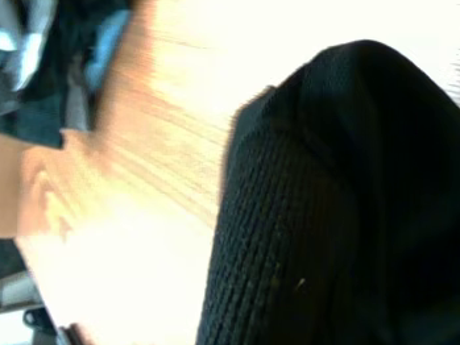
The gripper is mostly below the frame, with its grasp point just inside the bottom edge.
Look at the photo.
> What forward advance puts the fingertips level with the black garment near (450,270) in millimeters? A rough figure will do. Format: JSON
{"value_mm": 58}
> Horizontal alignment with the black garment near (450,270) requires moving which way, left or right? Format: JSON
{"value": "right"}
